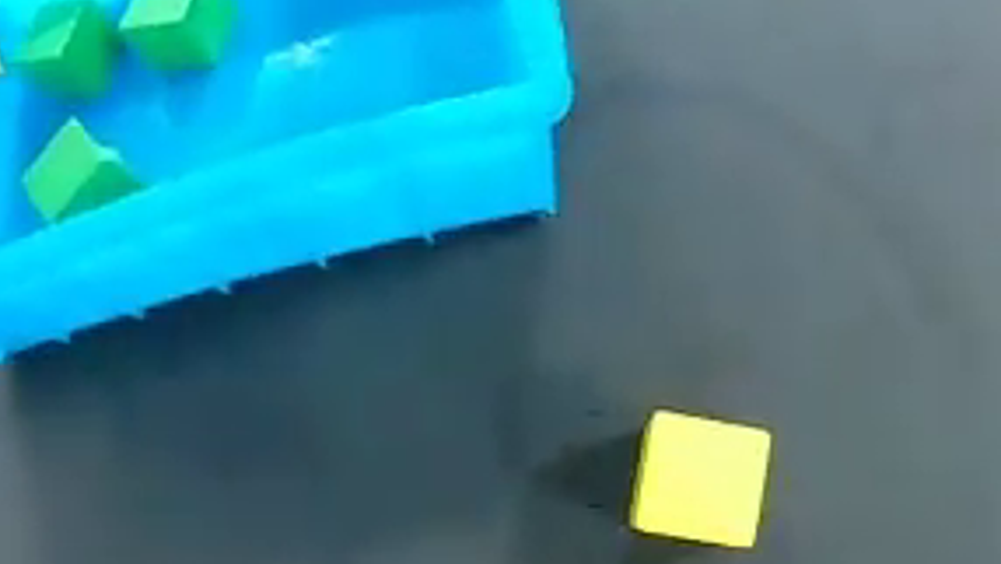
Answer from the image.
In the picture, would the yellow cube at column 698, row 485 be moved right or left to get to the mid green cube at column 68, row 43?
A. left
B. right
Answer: A
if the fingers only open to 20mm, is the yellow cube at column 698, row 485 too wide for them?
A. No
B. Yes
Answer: B
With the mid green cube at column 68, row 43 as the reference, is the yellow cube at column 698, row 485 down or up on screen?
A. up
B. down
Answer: B
